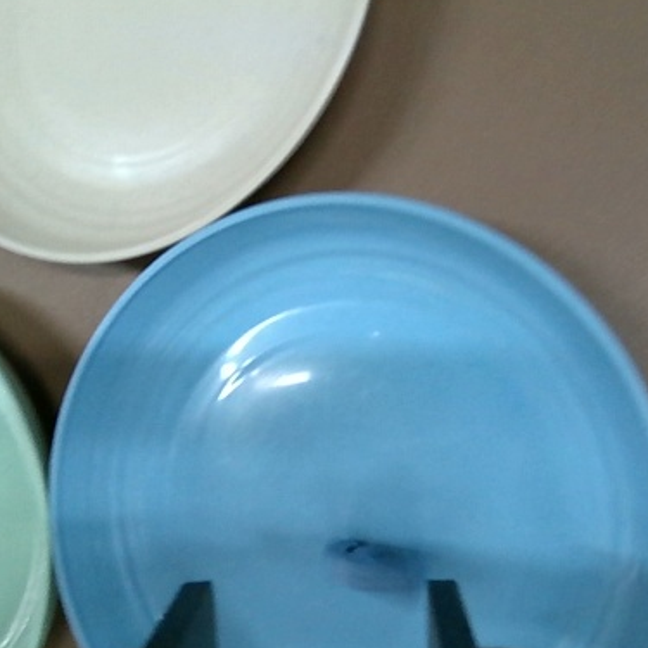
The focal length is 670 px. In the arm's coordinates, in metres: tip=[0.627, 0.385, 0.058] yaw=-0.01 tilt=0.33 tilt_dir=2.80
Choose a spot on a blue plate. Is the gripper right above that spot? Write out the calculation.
Blue plate: pixel (360, 384)
Where the gripper would land: (381, 548)
Offset right in the image ≈ -0.007 m
Offset up in the image ≈ 0.054 m
Image right, in the arm's axes = (cos(yaw), sin(yaw)) = (cos(-0.01), sin(-0.01)) = (1.000, -0.010)
Image up, in the arm's axes = (-sin(yaw), cos(yaw)) = (0.010, 1.000)
Move = offset right × image right + offset up × image up = -0.007 × (1.000, -0.010) + 0.054 × (0.010, 1.000) = (-0.006, 0.054) m
Goal = tip + move = (0.627, 0.385) + (-0.006, 0.054) = (0.621, 0.439) m
Distance to move = √((-0.006)² + 0.054²) = 0.054 m
Lined up (within 0.02 m)? 0.054 ≥ 0.02, so no
